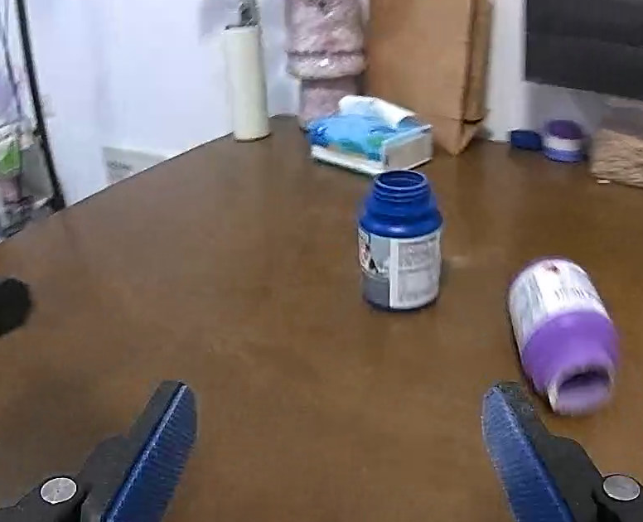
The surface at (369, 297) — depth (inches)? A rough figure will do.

15 in

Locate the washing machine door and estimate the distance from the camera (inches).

washing machine door not found

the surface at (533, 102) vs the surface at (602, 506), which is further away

the surface at (533, 102)

